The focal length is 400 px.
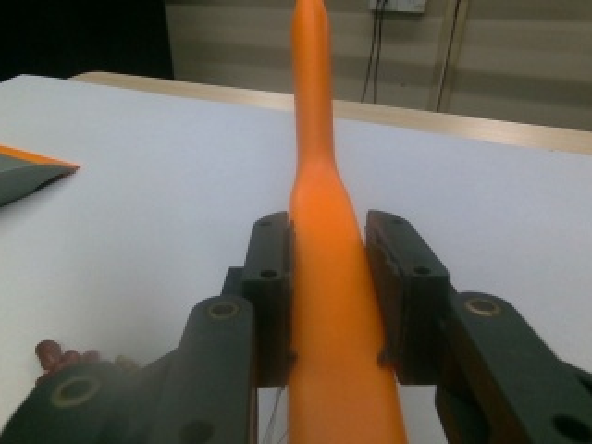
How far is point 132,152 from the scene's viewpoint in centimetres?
32.3

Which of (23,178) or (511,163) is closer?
(23,178)

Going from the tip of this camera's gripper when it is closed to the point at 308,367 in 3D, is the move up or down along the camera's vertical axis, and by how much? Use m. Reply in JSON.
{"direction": "down", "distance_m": 0.022}

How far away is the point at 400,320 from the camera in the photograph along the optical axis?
0.077 m

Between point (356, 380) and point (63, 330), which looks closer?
point (356, 380)

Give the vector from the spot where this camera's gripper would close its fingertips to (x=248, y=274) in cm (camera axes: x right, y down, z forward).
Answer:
(-1.7, 0.4, -3.4)

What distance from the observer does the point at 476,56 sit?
1.245m

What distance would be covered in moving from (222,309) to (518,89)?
1.439m

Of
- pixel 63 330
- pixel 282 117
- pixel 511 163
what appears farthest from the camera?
pixel 282 117

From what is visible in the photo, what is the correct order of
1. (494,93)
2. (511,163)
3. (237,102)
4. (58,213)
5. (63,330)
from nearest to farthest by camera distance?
(63,330) < (58,213) < (511,163) < (237,102) < (494,93)

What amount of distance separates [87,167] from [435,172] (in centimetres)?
26.1

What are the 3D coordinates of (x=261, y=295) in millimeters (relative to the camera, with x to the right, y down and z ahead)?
(-7, 14, 77)

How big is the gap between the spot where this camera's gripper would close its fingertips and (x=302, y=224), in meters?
0.010

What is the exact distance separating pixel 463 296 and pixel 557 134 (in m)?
0.394

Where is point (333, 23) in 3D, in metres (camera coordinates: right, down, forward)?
(0.123, -0.649, 1.305)

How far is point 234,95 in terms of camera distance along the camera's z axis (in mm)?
479

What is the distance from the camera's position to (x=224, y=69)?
1.537 metres

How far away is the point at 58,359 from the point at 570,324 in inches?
8.79

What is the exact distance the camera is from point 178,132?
354 mm

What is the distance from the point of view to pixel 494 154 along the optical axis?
30.9 centimetres

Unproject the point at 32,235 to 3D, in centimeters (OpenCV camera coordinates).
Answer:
(-15.9, 0.8, 23.9)

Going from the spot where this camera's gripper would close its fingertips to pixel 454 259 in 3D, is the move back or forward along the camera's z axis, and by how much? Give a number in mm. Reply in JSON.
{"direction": "forward", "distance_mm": 103}

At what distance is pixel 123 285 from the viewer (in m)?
0.203

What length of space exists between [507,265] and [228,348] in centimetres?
19.3

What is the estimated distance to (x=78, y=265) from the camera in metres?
0.217

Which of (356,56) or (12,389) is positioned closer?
(12,389)
